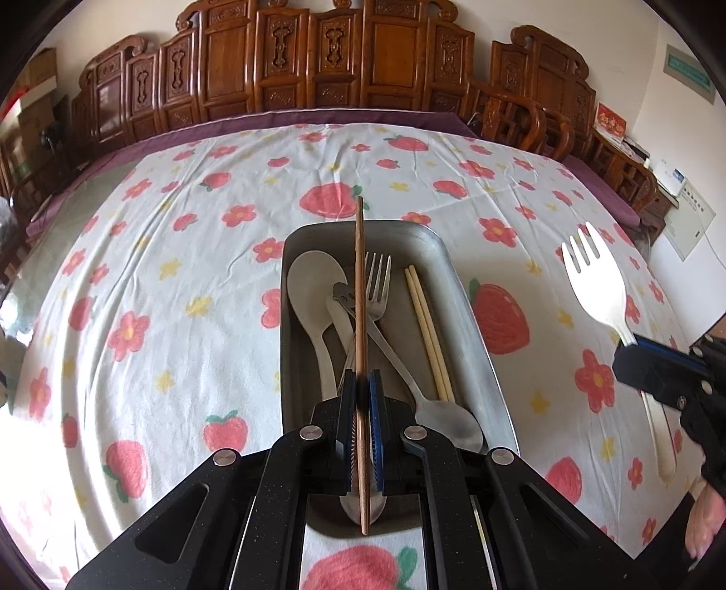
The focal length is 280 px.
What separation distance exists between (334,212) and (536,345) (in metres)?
0.257

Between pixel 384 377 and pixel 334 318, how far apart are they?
5.8 cm

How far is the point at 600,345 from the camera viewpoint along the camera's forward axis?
228 mm

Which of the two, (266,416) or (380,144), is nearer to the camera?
(266,416)

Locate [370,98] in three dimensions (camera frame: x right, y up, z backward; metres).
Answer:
(0.034, 0.877, -0.920)

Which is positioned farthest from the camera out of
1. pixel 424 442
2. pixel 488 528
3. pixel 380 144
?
pixel 380 144

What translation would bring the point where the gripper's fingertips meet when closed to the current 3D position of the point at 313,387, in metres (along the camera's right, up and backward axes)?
(-0.035, -0.021, -0.061)

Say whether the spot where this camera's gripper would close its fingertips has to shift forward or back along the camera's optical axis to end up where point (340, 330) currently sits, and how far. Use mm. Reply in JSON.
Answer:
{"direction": "forward", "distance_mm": 75}

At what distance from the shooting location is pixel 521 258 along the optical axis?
0.957ft

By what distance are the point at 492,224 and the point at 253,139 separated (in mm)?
459

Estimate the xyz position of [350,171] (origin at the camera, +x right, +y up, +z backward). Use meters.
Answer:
(-0.018, 0.198, -0.368)

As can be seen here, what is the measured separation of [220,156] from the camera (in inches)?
15.72

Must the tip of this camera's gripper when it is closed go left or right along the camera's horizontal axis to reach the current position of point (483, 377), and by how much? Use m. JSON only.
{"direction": "right", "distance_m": 0.076}

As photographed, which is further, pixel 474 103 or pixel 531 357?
pixel 474 103

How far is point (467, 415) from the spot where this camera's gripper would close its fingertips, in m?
0.090

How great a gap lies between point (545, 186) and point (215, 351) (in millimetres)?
604

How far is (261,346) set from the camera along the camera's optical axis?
20.7 centimetres

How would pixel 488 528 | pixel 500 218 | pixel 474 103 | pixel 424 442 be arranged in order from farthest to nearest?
pixel 474 103, pixel 500 218, pixel 424 442, pixel 488 528

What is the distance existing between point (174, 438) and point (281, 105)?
123.1 cm

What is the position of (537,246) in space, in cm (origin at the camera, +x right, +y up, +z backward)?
(23.1, 8.3, -30.9)

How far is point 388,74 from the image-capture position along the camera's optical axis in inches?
33.26

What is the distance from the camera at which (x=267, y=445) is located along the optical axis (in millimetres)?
165

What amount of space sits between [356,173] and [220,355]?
0.303m

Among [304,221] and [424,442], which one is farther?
[304,221]

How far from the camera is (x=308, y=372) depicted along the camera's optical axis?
19.8cm

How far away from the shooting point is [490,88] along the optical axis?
27.90 inches

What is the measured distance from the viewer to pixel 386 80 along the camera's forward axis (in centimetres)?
86.3
